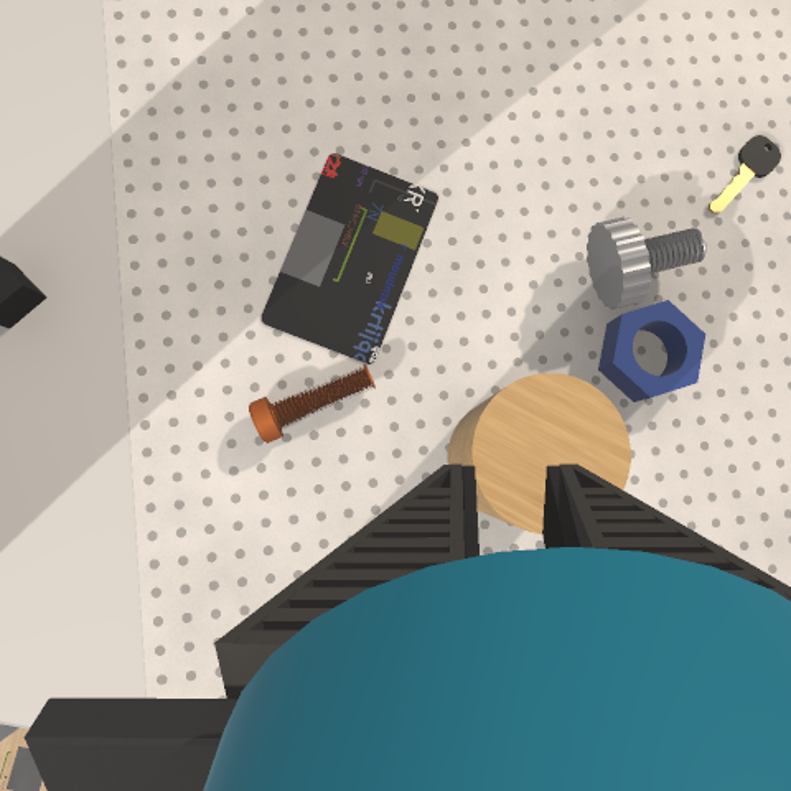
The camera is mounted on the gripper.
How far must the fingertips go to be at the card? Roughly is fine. ~20 cm
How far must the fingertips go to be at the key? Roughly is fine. ~27 cm
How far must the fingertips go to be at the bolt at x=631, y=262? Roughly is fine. ~18 cm
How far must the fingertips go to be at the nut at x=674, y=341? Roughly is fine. ~20 cm
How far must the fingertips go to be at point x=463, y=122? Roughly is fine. ~24 cm
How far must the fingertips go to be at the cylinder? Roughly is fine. ~10 cm
